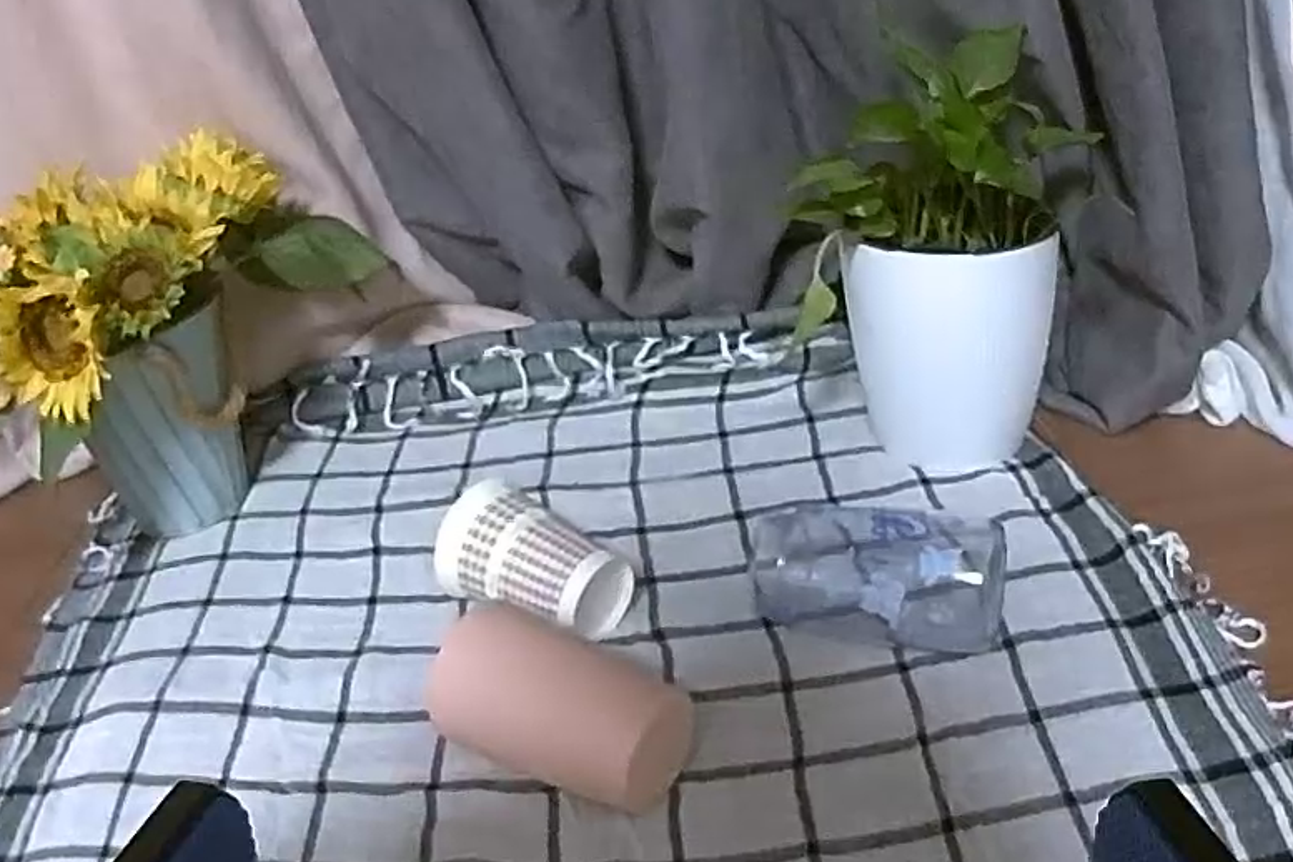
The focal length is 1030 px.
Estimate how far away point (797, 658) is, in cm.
51.4
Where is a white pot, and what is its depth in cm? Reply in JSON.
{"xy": [947, 333], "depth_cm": 58.4}
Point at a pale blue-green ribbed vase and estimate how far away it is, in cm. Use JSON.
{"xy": [170, 453], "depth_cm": 65.8}
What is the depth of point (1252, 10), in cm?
53.5
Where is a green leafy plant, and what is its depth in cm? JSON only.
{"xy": [937, 167], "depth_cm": 56.2}
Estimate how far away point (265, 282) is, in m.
0.686
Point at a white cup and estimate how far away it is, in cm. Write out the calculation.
Location: (503, 543)
Edges: (440, 525), (635, 588)
Apparent size = √((635 − 440)² + (588 − 525)²) = 205 px
Physical size ≈ 11.2 cm
Depth = focal length × physical size ÷ apparent size = 1030 × 11.2 ÷ 205 = 56.3 cm
